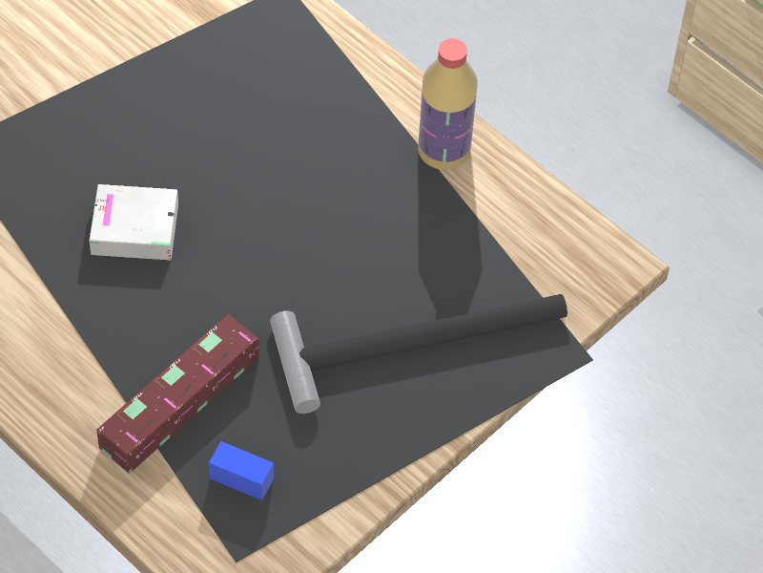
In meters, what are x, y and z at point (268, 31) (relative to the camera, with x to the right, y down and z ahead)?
(-0.129, -0.290, 2.748)

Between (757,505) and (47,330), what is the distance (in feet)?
3.896

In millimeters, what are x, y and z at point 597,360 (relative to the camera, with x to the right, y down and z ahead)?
(306, 105, 3417)

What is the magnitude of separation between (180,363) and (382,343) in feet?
0.690

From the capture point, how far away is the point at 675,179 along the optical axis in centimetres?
359.4

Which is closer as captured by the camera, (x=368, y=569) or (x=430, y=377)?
(x=430, y=377)

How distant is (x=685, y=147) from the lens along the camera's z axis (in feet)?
11.899

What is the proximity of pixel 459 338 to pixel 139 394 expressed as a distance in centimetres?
33.9

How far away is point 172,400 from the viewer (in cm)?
243.3

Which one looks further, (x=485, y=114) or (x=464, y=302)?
(x=485, y=114)

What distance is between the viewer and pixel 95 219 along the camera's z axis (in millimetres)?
2565

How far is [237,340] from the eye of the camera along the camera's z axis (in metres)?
2.474

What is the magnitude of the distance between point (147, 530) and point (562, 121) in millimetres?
1434

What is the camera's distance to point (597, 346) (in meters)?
3.430

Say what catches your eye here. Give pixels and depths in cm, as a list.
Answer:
- bottle [447,108]: 255.6 cm

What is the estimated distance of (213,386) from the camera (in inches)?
96.89

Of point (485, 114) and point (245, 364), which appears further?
point (485, 114)

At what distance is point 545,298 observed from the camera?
2533 millimetres
